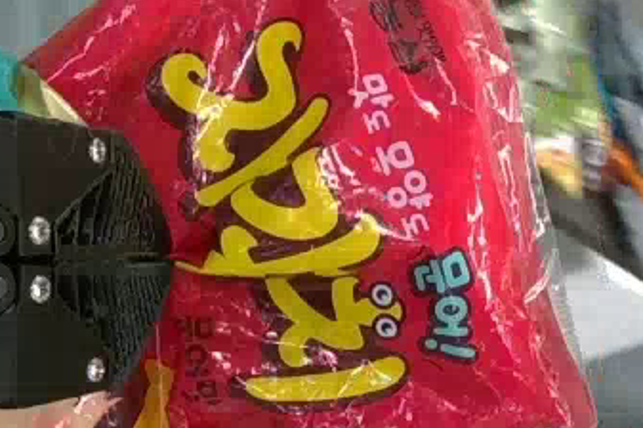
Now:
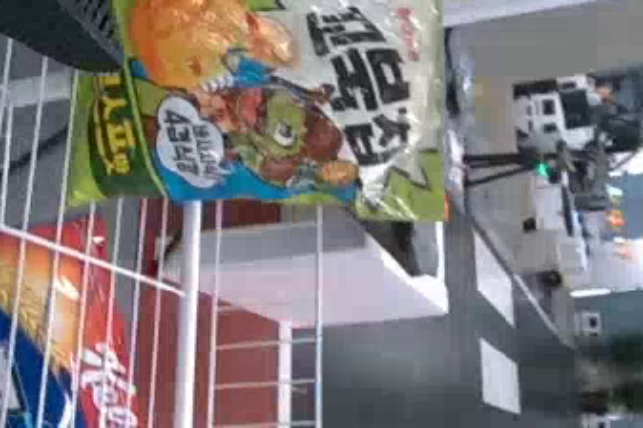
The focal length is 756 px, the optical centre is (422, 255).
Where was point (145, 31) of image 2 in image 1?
hidden
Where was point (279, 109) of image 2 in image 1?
hidden
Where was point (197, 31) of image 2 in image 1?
out of view
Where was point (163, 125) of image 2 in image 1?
hidden
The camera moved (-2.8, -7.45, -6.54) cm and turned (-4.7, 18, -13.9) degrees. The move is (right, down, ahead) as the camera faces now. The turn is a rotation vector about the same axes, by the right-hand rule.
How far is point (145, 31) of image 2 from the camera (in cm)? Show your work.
Match in image 1: hidden, so can't triangulate
Estimated depth: about 41.7 cm
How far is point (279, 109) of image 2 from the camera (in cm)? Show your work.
Match in image 1: hidden, so can't triangulate
Estimated depth: about 43.6 cm
